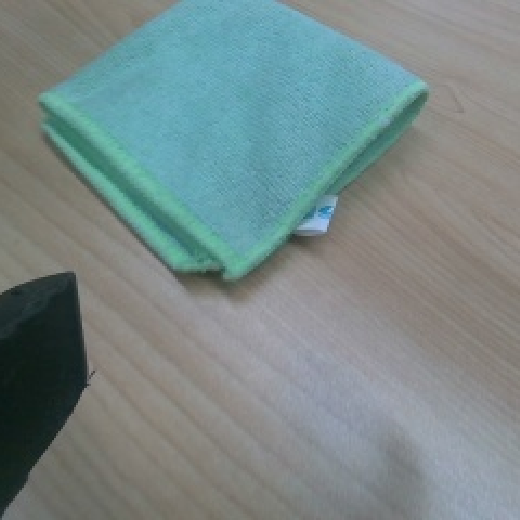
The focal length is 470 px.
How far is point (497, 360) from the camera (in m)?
0.162
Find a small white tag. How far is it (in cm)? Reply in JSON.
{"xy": [317, 217], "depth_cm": 17.9}
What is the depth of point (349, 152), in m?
0.180
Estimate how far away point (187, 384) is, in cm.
15.9
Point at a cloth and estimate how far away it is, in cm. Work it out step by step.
Pixel: (232, 120)
Opposite edges: (121, 219), (329, 26)
Size in pixels = √((329 − 121)² + (219 − 26)²) = 284 px
Real size ≈ 12.1 cm
Depth = focal length × real size ÷ size in pixels = 470 × 12.1 ÷ 284 = 20.0 cm
